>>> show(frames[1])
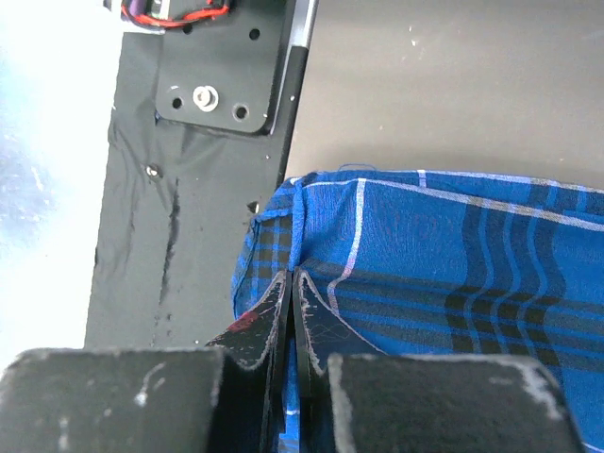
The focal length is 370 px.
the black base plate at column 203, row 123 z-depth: 0.200 metres.
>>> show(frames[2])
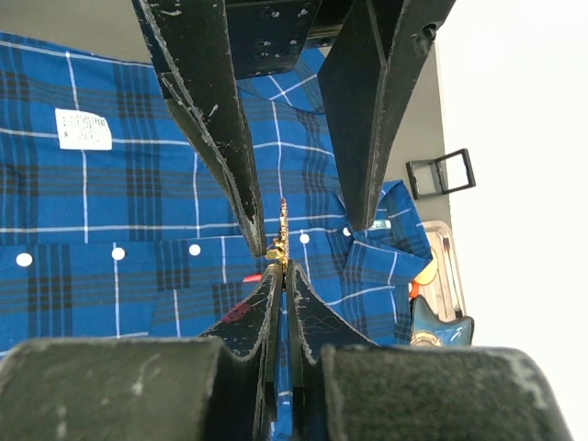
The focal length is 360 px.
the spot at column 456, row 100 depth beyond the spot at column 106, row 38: 0.285 metres.
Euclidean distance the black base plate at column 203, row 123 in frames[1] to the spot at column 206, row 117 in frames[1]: 0.003 metres.
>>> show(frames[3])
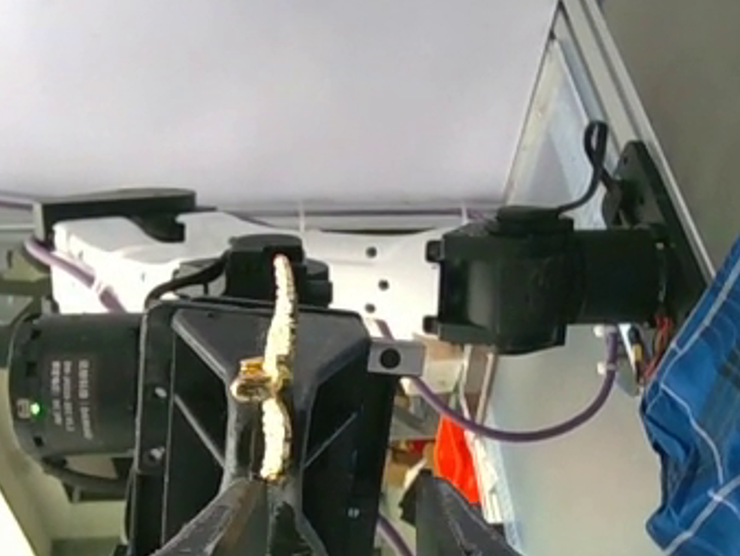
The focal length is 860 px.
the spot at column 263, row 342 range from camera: 0.208 metres.
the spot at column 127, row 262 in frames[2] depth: 0.400 metres.
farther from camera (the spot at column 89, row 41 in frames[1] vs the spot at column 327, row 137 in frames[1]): The spot at column 89, row 41 in frames[1].
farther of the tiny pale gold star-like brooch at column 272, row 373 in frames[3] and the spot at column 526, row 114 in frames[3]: The spot at column 526, row 114 in frames[3].
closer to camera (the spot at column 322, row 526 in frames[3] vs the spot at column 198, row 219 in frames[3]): The spot at column 322, row 526 in frames[3].
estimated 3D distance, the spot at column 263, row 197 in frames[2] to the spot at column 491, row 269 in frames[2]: 0.445 metres.
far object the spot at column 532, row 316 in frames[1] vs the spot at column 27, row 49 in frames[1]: The spot at column 27, row 49 in frames[1].
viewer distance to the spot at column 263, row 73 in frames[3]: 0.783 metres.
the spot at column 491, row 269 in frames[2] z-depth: 0.645 metres.
